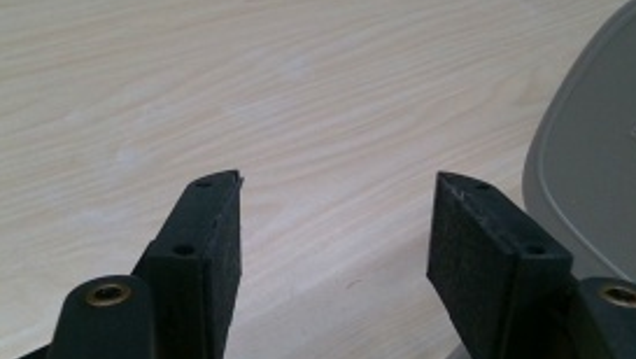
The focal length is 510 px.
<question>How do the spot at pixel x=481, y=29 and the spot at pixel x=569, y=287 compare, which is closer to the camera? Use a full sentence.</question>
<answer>Weighing the spot at pixel x=481, y=29 against the spot at pixel x=569, y=287 for camera distance, the nearer is the spot at pixel x=569, y=287.</answer>
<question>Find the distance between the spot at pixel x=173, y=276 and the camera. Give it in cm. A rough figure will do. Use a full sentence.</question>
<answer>The photo places the spot at pixel x=173, y=276 at a depth of 8 cm.</answer>
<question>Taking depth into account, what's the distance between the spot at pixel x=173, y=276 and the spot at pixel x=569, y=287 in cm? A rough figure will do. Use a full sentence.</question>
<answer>Taking depth into account, the spot at pixel x=173, y=276 and the spot at pixel x=569, y=287 are 6 cm apart.</answer>
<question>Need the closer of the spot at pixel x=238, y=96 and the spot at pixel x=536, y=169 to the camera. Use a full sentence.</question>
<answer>Weighing the spot at pixel x=238, y=96 against the spot at pixel x=536, y=169 for camera distance, the nearer is the spot at pixel x=536, y=169.</answer>
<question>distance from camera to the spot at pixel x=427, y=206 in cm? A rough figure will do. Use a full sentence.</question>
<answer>By my estimate, the spot at pixel x=427, y=206 is 29 cm from the camera.</answer>
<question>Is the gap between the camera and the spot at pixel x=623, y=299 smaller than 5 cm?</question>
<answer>no</answer>
